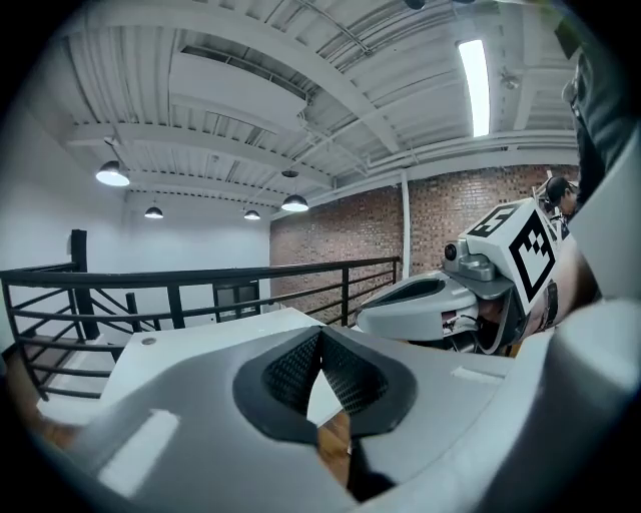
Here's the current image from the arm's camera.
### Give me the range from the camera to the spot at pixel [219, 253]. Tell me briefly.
Approximately 17.1 feet.

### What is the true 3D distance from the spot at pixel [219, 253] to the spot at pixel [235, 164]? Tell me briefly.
Best guess: 11.7 feet.

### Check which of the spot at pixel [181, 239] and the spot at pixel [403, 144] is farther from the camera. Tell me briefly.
Farther: the spot at pixel [181, 239]

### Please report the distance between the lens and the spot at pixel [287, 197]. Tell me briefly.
Looks like 9.2 feet.

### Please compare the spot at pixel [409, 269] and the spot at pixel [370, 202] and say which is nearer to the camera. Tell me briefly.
The spot at pixel [409, 269] is in front.

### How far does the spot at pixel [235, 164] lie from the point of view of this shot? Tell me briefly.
It's 9.9 feet away.

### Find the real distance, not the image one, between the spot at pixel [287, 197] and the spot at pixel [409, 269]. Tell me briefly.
I'd say 8.6 feet.

